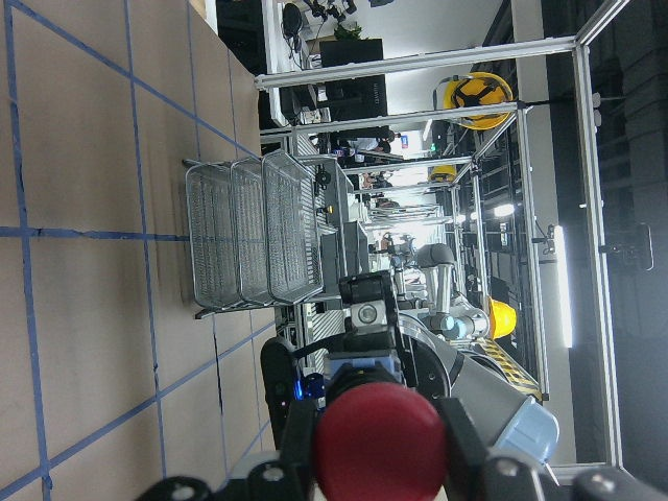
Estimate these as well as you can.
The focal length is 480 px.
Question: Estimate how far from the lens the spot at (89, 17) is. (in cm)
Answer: 63 cm.

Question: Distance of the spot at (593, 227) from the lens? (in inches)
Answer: 51 in.

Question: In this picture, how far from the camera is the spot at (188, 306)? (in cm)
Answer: 86 cm.

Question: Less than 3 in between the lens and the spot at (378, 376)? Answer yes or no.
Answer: No.

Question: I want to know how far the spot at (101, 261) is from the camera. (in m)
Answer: 0.61 m.

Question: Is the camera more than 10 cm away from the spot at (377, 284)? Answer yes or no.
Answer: Yes.

